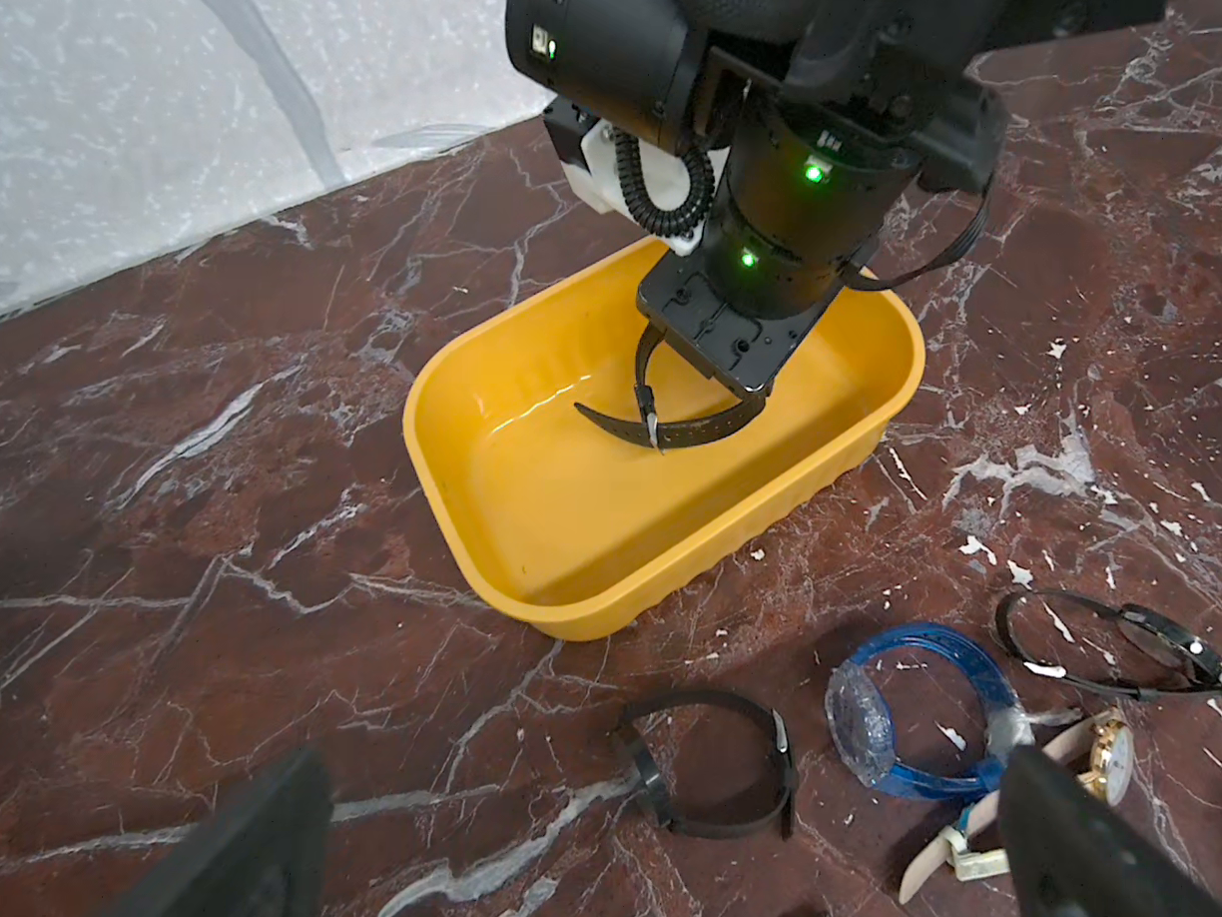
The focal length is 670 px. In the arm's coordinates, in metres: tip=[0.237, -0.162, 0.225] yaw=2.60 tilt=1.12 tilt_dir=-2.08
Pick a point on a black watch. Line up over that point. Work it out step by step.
Black watch: at (648, 430)
Going straight down, the gripper lands at: (701, 893)
Gap right in the picture ≈ -0.022 m
Gap up in the picture ≈ 0.188 m
Picture right, in the arm's axes = (cos(yaw), sin(yaw)) = (cos(2.60), sin(2.60)) = (-0.857, 0.516)
Picture up, in the arm's axes = (-sin(yaw), cos(yaw)) = (-0.516, -0.857)
Move = gap right * picture right + gap up * picture up = -0.022 * (-0.857, 0.516) + 0.188 * (-0.516, -0.857) = (-0.078, -0.172) m
Goal = tip + move = (0.237, -0.162) + (-0.078, -0.172) = (0.159, -0.334) m
Length of the move = sqrt((-0.078)^2 + (-0.172)^2) = 0.189 m
Lined up before moving (within 0.02 m)? 0.189 >= 0.02, so no
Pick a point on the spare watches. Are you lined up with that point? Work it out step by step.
Spare watches: at (710, 774)
Going straight down, the gripper lands at: (701, 893)
Gap right in the picture ≈ 0.005 m
Gap up in the picture ≈ 0.039 m
Picture right, in the arm's axes = (cos(yaw), sin(yaw)) = (cos(2.60), sin(2.60)) = (-0.857, 0.516)
Picture up, in the arm's axes = (-sin(yaw), cos(yaw)) = (-0.516, -0.857)
Move = gap right * picture right + gap up * picture up = 0.005 * (-0.857, 0.516) + 0.039 * (-0.516, -0.857) = (-0.024, -0.031) m
Goal = tip + move = (0.237, -0.162) + (-0.024, -0.031) = (0.213, -0.193) m
Length of the move = sqrt((-0.024)^2 + (-0.031)^2) = 0.039 m
Lined up (within 0.02 m)? 0.039 >= 0.02, so no
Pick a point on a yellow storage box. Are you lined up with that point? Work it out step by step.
Yellow storage box: at (607, 598)
Going straight down, the gripper lands at: (701, 893)
Gap right in the picture ≈ -0.034 m
Gap up in the picture ≈ 0.087 m
Picture right, in the arm's axes = (cos(yaw), sin(yaw)) = (cos(2.60), sin(2.60)) = (-0.857, 0.516)
Picture up, in the arm's axes = (-sin(yaw), cos(yaw)) = (-0.516, -0.857)
Move = gap right * picture right + gap up * picture up = -0.034 * (-0.857, 0.516) + 0.087 * (-0.516, -0.857) = (-0.016, -0.092) m
Goal = tip + move = (0.237, -0.162) + (-0.016, -0.092) = (0.221, -0.254) m
Length of the move = sqrt((-0.016)^2 + (-0.092)^2) = 0.093 m
Lined up (within 0.02 m)? 0.093 >= 0.02, so no
